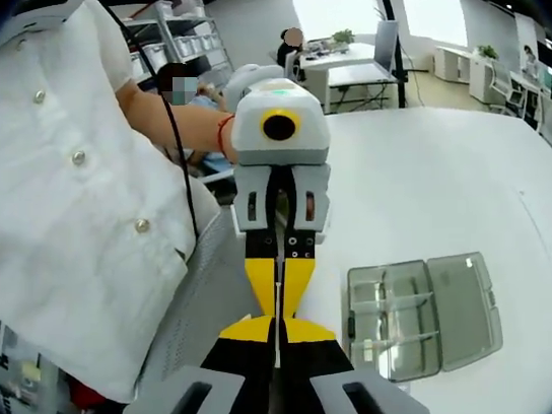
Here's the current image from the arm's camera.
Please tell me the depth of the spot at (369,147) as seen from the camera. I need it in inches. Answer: approx. 20.3 inches
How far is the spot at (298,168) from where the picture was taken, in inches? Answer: approx. 6.9 inches
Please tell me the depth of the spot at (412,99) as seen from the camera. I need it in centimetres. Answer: approx. 228.8 centimetres
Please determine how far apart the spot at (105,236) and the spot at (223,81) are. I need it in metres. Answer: approx. 3.364 metres
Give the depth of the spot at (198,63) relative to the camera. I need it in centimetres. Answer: approx. 222.7 centimetres
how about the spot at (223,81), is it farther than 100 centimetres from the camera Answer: yep
